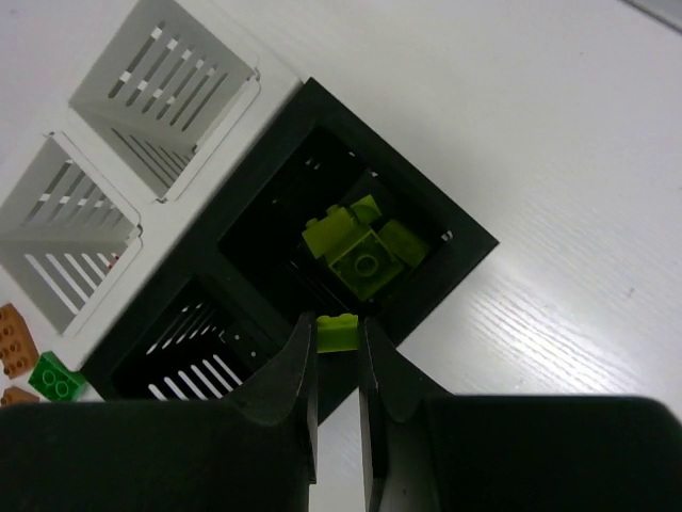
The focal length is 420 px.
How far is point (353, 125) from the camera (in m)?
0.178
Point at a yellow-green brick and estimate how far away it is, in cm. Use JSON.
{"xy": [338, 335], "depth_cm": 14.2}
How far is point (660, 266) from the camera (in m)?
0.266
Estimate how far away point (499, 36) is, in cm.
28.3
